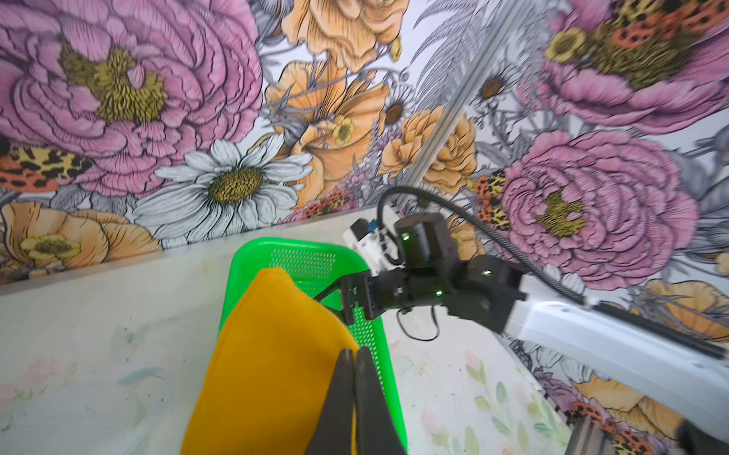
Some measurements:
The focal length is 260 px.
**Which is at less depth: the spot at (70, 293) or the spot at (55, 169)? Reply in plain English.**
Looks like the spot at (55, 169).

**What's the distance to the spot at (492, 403) from the camera position? Reply in plain English.**
Maybe 55.3 centimeters.

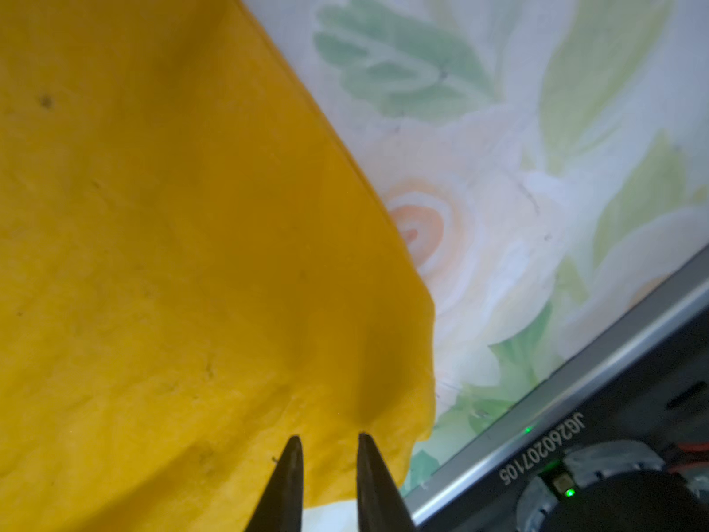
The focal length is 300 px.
**Which is at less depth: the spot at (615, 434) or the spot at (199, 59)? Reply in plain English.**
Looks like the spot at (199, 59).

**What's the distance to the spot at (117, 173) from the camera position? Reply in plain English.**
Maybe 7.5 centimeters.

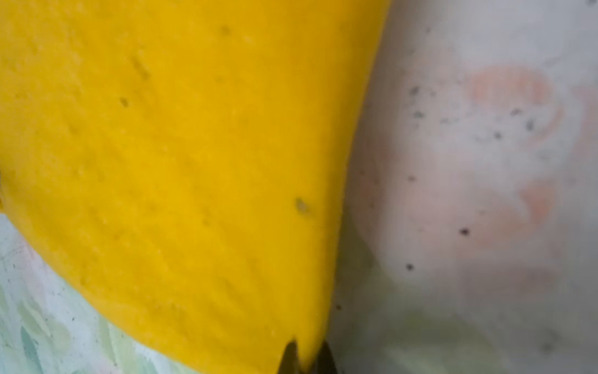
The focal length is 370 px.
**Which is at less depth: the spot at (543, 203) or the spot at (129, 4)? Reply in plain English.**
Looks like the spot at (543, 203).

**What's the distance to the spot at (21, 351) from the camera position? Reply in plain English.**
Maybe 25.5 centimeters.

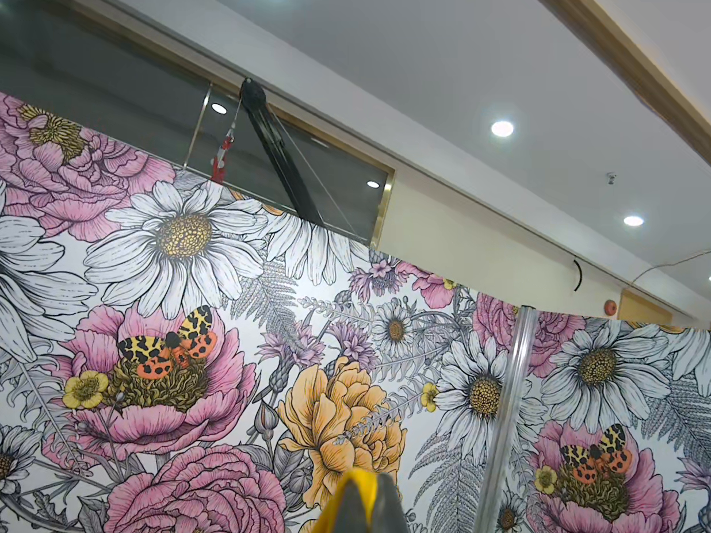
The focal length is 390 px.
**Which is at less depth: the spot at (669, 363) or the spot at (414, 438)? Reply in plain English.**
Looks like the spot at (669, 363).

**What's the distance to the spot at (702, 79) from the camera position? Reply in plain English.**
Maybe 152.8 centimeters.

